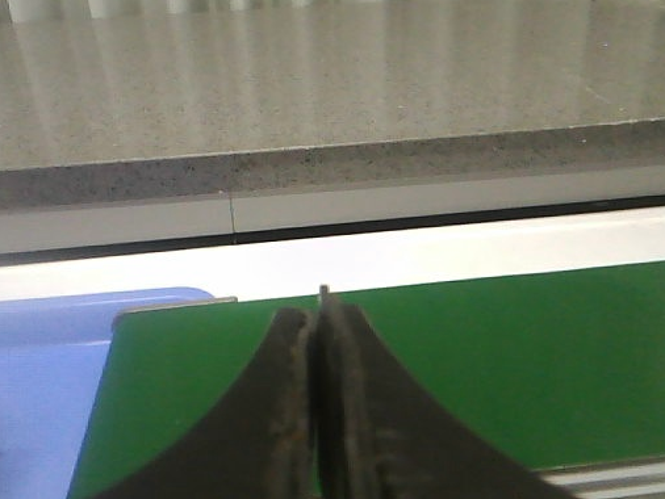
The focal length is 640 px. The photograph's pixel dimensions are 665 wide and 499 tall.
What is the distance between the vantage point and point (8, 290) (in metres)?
0.556

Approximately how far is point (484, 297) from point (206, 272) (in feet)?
0.854

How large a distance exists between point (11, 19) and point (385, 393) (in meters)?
1.155

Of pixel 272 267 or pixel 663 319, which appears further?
pixel 272 267

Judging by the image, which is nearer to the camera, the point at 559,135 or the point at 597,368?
the point at 597,368

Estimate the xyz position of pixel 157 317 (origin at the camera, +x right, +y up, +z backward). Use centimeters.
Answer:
(-11.0, -4.2, -40.6)

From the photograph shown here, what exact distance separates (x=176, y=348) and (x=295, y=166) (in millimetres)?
239

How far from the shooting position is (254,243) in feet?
2.034

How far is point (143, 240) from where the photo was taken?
60.7cm

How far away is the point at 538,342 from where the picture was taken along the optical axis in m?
0.374

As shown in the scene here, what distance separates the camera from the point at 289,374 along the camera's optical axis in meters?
0.093

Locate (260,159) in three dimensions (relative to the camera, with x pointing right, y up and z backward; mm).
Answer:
(-63, 80, -564)

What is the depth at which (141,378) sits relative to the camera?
0.363 metres

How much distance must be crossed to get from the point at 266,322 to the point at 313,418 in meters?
0.292

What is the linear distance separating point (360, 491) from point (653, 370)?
1.068 ft

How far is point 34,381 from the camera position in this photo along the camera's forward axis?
45.7 centimetres

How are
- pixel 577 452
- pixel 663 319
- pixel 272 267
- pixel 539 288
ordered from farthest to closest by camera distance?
1. pixel 272 267
2. pixel 539 288
3. pixel 663 319
4. pixel 577 452

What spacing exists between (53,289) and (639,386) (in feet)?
1.483

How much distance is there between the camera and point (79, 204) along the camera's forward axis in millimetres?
574

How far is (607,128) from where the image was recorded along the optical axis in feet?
1.914

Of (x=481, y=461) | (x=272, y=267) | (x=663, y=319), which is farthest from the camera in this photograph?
(x=272, y=267)

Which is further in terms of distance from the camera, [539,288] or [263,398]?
[539,288]

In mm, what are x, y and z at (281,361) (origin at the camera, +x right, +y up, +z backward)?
(-8, -17, -98)
